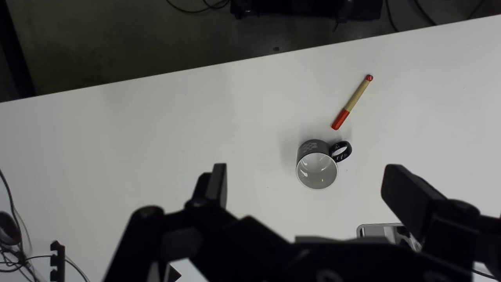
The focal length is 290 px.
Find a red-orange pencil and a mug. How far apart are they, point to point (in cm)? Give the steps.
Red-orange pencil: pixel (343, 114), depth ~ 64.5 cm
Mug: pixel (317, 161), depth ~ 66.8 cm
Difference across the image ~ 11.8 cm
Depth difference = 66.8 - 64.5 = 2.3 cm
Distance = sqrt(difference across the image**2 + depth difference**2) = sqrt(11.8**2 + 2.3**2) = 12.0 cm
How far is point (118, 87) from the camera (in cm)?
75.3
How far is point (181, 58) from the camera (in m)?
1.541
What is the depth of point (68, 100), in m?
0.793
